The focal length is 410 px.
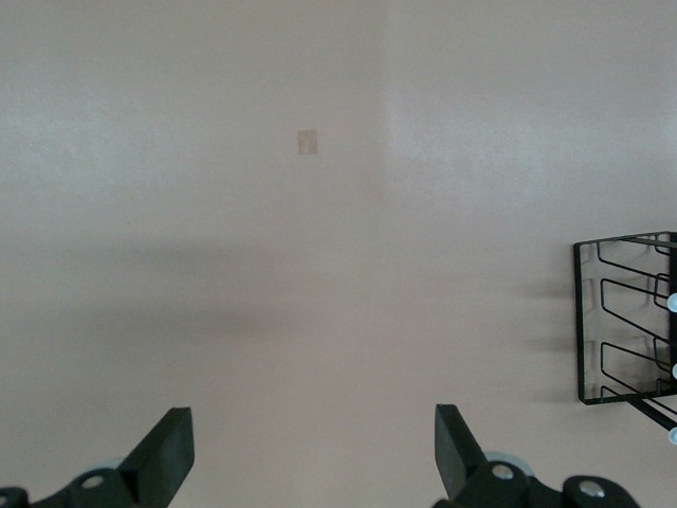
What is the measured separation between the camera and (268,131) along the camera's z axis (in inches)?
20.02

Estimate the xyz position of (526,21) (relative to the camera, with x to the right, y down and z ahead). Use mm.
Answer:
(223, -287, 492)

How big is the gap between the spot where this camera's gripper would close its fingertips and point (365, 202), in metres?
0.38

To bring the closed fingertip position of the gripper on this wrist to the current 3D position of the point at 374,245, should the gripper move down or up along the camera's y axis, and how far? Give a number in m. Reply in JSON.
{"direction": "up", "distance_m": 0.080}

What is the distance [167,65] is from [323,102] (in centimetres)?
19.4

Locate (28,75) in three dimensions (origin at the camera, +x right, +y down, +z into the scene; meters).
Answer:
(-0.383, -0.223, 0.497)

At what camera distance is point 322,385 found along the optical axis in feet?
1.83

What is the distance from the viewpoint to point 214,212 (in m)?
0.52

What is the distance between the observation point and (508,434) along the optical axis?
22.49 inches

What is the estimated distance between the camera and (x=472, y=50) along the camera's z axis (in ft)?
1.63

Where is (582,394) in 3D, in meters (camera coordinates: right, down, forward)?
(0.330, 0.186, 0.557)

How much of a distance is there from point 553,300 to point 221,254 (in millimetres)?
442

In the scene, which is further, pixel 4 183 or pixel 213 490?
pixel 213 490

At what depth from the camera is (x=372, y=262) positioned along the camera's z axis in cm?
53.4

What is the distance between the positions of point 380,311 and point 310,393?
14.8 cm

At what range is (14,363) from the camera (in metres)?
0.55

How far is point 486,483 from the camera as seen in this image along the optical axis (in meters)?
0.10

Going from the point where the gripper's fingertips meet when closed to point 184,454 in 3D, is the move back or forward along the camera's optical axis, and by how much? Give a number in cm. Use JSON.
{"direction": "back", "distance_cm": 2.1}

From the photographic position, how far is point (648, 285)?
540 millimetres

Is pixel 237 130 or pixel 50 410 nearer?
pixel 237 130

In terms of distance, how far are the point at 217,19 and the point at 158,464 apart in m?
0.52

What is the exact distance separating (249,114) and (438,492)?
578 mm

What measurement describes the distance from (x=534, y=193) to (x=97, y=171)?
55.6 centimetres

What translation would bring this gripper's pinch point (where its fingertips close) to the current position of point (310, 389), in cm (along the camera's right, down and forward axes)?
(-3.2, 11.7, 39.5)

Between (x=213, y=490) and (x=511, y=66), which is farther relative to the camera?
(x=213, y=490)
